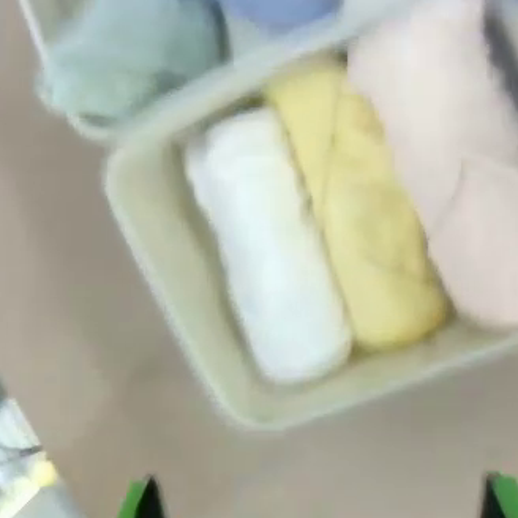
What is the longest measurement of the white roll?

7.9 inches

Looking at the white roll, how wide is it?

2.9 inches

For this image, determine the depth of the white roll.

16.2 inches

